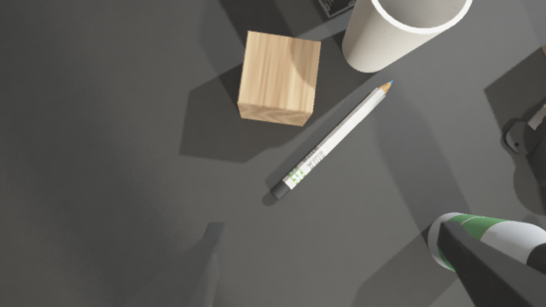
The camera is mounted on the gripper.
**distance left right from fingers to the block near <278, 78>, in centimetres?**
Best guess: 2.2 cm to the left.

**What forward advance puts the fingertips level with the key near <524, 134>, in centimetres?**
About 17.7 cm.

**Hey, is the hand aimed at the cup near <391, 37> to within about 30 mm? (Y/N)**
N

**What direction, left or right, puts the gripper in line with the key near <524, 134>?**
That's right.

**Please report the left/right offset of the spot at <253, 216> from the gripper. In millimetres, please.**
My estimate is 42 mm to the left.

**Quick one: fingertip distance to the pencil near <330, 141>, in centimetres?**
15.7 cm, roughly.

